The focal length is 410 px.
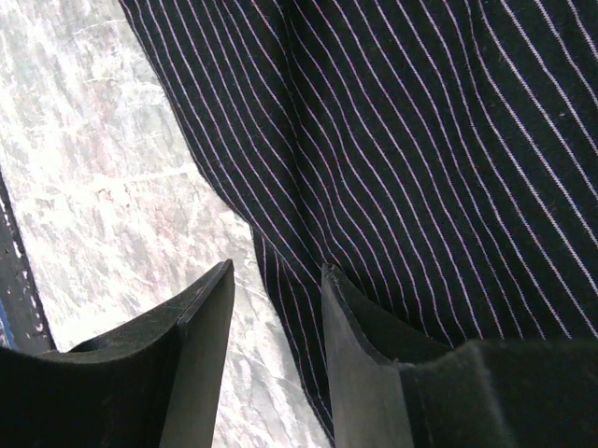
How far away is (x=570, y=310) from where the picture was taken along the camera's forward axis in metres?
0.107

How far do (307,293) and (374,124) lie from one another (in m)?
0.067

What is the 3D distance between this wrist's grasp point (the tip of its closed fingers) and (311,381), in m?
0.049

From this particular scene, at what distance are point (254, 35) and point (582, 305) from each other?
11.8cm

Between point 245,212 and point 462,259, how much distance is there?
0.073 metres

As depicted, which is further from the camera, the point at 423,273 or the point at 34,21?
the point at 34,21

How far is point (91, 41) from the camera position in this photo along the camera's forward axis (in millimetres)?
191

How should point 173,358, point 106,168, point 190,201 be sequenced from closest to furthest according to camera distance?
point 173,358 → point 190,201 → point 106,168

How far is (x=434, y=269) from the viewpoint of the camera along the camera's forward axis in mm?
124

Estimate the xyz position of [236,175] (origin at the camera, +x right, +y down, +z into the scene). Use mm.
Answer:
(-21, -16, 139)

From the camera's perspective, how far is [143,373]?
0.060m

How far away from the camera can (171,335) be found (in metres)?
0.080

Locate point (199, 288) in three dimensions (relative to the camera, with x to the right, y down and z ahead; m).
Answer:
(-0.028, 0.018, 0.114)

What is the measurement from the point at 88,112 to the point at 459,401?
0.731 ft

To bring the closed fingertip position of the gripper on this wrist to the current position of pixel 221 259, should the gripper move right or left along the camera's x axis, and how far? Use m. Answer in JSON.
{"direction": "left", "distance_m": 0.026}

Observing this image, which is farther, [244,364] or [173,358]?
[244,364]

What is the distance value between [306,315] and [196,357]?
0.231ft

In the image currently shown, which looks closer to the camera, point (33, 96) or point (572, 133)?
point (572, 133)

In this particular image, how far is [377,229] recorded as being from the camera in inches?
5.17

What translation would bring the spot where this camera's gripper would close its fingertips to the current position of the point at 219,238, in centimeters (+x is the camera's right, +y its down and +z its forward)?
(-2.7, -1.2, 3.1)

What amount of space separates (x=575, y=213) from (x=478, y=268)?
28 millimetres

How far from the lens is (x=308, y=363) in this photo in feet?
0.526

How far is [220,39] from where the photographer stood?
0.416 feet

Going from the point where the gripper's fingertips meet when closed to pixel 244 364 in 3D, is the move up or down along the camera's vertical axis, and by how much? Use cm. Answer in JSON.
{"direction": "down", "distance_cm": 4.9}

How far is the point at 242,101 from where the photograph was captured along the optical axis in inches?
5.10

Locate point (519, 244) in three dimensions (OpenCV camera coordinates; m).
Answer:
(0.059, 0.005, 0.110)

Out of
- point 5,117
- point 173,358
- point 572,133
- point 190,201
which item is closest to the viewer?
point 173,358
